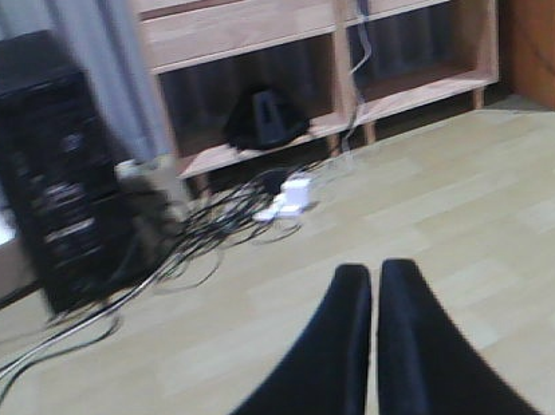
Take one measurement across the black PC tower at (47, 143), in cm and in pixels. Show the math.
Actual span ≈ 72.9 cm
Edges: (7, 41), (107, 296)
Span in the image = √((107 − 7)² + (296 − 41)²) = 274 px
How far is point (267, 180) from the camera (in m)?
2.017
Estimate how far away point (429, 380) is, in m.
0.078
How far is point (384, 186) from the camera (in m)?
2.032
